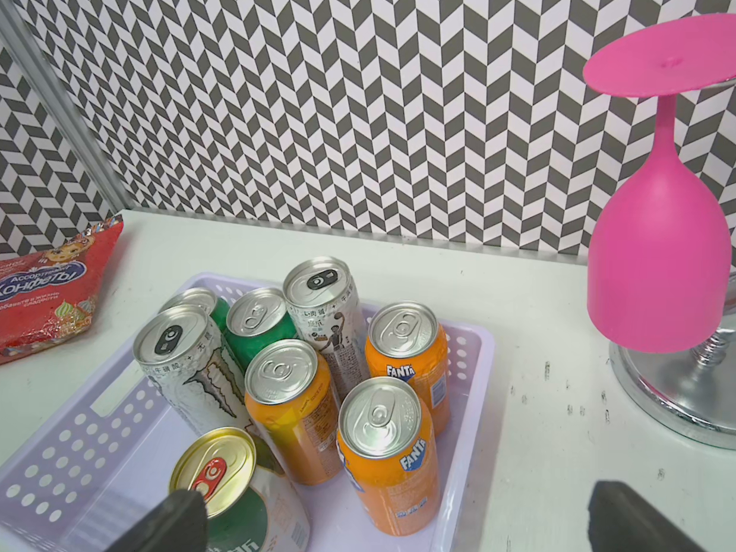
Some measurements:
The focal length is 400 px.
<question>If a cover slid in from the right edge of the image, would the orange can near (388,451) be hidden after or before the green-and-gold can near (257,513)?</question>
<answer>before</answer>
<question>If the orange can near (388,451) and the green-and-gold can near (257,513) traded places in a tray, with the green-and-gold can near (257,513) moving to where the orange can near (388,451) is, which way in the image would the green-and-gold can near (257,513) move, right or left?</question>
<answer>right</answer>
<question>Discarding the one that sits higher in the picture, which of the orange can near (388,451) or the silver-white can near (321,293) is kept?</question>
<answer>the orange can</answer>
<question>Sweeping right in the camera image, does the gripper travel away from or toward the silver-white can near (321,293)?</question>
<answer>away from</answer>
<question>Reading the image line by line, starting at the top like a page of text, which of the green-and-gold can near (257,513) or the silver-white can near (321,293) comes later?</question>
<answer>the green-and-gold can</answer>
